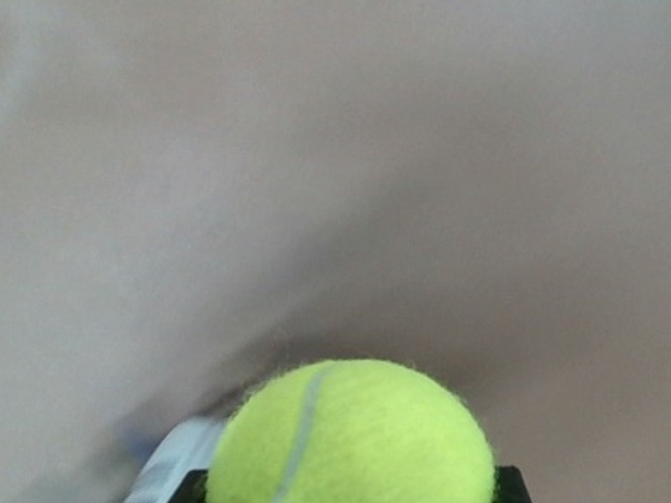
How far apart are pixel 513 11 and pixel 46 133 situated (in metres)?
0.33

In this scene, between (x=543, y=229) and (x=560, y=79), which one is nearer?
(x=560, y=79)

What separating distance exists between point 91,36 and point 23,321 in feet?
0.75

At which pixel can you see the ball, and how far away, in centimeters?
(349, 500), 12.6 centimeters

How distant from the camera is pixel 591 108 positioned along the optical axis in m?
0.40

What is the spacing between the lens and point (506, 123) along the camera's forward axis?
41.3 centimetres

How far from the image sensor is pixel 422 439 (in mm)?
136

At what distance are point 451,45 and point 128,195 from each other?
0.814 ft

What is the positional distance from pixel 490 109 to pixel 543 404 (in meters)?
0.22

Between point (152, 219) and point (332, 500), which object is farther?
point (152, 219)

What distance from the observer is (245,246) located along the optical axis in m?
0.48

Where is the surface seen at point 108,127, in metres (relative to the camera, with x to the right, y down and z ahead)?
(-0.156, -0.086, 0.471)

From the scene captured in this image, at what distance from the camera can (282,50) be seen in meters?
0.43

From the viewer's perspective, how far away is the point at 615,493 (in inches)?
18.92

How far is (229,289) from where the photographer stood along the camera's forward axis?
1.616 ft

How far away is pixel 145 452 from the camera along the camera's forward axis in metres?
0.56

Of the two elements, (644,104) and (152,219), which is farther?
(152,219)

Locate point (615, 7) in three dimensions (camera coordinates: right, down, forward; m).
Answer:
(0.166, -0.145, 0.378)
